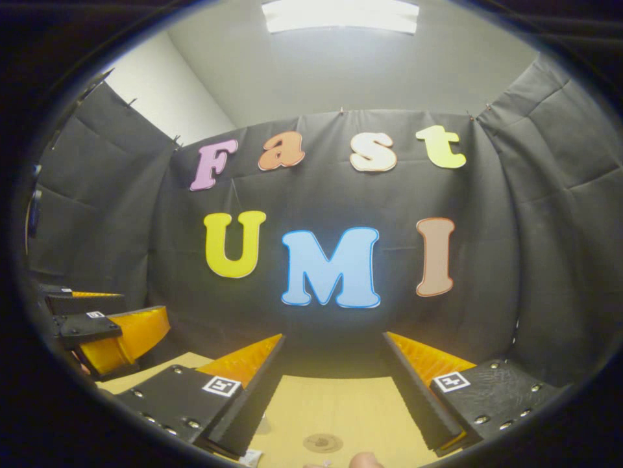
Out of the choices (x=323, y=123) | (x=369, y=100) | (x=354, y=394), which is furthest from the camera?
(x=369, y=100)

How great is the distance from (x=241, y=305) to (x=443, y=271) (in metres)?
0.714

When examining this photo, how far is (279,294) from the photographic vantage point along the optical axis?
689 millimetres

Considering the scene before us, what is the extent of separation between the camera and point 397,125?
0.792m

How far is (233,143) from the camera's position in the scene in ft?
3.127

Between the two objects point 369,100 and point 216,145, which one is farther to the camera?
point 369,100

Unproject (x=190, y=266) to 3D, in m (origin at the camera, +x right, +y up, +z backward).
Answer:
(-0.542, -0.149, -0.832)

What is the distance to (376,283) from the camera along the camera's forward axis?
61.7 cm

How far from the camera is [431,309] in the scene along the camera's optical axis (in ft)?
1.820

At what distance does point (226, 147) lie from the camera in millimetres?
972

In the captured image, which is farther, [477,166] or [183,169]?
[183,169]

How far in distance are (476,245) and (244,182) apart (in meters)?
0.932

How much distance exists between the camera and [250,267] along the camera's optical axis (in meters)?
0.746

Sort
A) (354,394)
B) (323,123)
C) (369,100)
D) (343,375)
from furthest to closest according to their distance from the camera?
(369,100), (323,123), (343,375), (354,394)

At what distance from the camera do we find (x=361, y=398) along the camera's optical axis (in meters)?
0.433

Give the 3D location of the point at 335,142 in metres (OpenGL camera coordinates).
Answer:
(0.090, 0.430, -0.809)

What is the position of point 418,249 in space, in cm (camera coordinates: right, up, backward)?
(33.6, -4.8, -61.4)

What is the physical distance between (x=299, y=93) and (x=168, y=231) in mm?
1938

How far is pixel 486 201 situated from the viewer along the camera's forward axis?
23.65 inches

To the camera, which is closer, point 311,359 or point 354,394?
point 354,394

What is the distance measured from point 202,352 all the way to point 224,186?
866mm

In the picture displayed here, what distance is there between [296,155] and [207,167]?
1.599 feet

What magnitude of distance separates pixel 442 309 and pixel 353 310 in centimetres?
29.6
